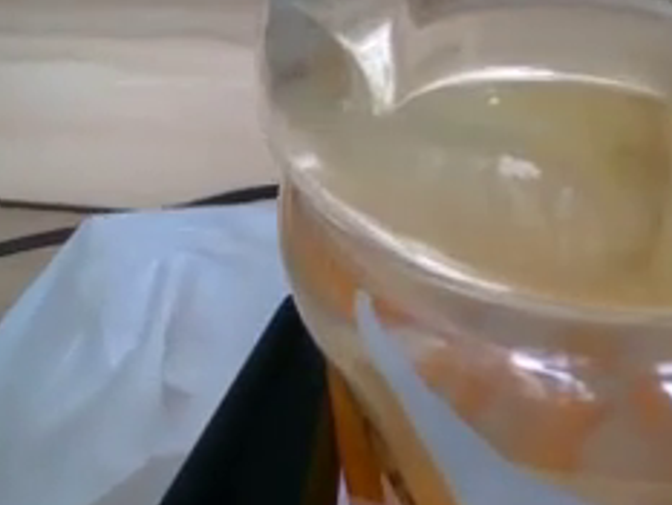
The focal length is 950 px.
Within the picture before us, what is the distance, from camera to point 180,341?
0.24m

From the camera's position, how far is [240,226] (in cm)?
23.6

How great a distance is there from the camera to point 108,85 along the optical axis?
43.4cm

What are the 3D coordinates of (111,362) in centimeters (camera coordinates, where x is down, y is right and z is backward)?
(2.6, -5.0, -22.7)

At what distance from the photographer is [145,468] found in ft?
0.89

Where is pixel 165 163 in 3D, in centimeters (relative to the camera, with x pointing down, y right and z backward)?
(-3.9, -7.4, -45.0)

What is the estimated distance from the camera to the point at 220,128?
1.428 ft

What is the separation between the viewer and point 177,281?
0.752 ft

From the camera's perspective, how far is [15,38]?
42.9cm

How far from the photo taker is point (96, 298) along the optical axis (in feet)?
0.71

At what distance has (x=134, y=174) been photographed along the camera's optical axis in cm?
45.5

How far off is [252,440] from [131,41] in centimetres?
35.0

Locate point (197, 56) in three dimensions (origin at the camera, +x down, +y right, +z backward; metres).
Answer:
(-0.081, -0.055, -0.418)
